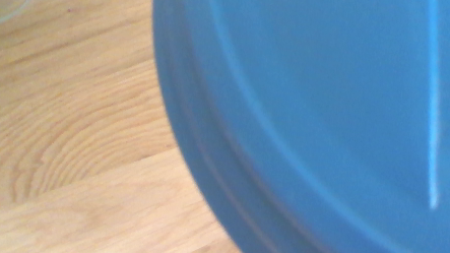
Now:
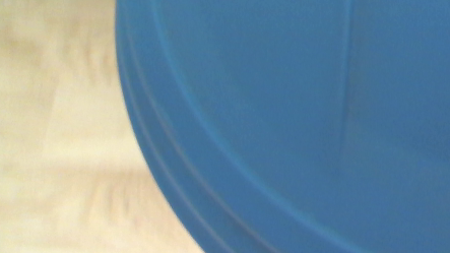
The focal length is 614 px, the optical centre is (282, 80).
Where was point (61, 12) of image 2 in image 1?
out of view
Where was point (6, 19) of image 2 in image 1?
out of view
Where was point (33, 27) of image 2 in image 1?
out of view
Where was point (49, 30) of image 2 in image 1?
out of view
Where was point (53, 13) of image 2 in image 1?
out of view
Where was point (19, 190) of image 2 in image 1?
out of view
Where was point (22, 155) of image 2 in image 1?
out of view
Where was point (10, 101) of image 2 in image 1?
out of view
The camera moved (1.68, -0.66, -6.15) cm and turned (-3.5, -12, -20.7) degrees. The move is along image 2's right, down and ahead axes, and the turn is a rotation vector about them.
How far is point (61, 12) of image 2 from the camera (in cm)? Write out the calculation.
Match in image 1: out of view, so can't triangulate
Depth ≈ 38.8 cm
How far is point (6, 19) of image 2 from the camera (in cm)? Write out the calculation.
Match in image 1: out of view, so can't triangulate
Depth ≈ 38.9 cm
